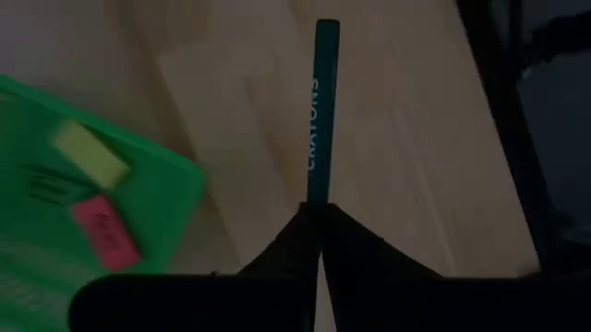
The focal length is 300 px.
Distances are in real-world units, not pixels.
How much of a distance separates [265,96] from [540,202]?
0.685 feet

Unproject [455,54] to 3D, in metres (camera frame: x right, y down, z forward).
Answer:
(0.107, -0.077, 0.200)

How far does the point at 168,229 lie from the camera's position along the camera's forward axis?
0.197 m

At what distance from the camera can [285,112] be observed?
0.647 ft

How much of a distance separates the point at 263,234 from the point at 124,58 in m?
0.146

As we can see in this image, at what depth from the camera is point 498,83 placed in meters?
0.202

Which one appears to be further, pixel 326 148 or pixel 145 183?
pixel 145 183

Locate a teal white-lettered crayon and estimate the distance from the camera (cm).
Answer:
(322, 110), 10.3 cm

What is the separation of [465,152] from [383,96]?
70 millimetres

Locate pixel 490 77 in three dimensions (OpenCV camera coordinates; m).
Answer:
(0.132, -0.063, 0.202)

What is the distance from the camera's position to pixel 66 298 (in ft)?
0.653

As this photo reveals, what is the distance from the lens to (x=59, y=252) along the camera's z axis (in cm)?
19.5

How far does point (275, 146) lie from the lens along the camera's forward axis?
19.9cm

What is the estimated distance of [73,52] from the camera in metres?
0.187

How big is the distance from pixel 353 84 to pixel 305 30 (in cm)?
4.7

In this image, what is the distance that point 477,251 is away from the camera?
0.213 metres
